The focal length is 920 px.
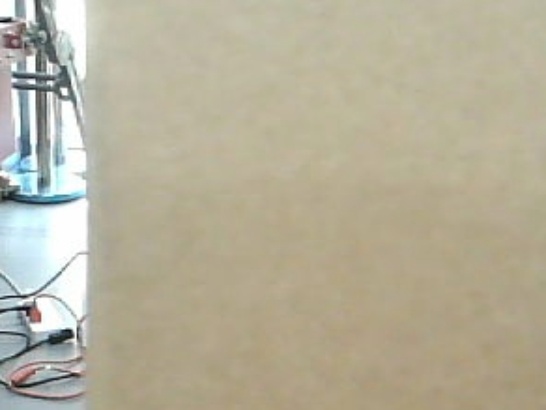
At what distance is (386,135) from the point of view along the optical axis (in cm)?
8.7

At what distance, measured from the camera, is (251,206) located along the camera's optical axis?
3.49 inches

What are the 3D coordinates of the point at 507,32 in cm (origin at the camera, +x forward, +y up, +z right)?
(8.2, 1.5, 2.1)

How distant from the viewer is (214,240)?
0.088 m

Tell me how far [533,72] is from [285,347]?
0.035 meters

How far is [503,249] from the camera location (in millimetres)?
85

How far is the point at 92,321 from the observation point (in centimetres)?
8.4

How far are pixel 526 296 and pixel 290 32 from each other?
0.033 meters

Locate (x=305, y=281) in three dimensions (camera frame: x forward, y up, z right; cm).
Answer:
(9.0, -0.7, 0.3)

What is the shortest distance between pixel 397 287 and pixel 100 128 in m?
0.032

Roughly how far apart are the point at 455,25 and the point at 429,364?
0.032m

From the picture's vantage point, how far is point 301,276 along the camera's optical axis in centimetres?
9.0

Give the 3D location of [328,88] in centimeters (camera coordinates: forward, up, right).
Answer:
(8.7, 1.1, 0.5)

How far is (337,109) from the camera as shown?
0.088m

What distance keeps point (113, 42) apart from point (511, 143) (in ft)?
0.120

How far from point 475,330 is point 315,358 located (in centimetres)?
1.6

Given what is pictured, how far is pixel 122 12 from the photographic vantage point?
0.082 metres

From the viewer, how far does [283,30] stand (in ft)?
0.281
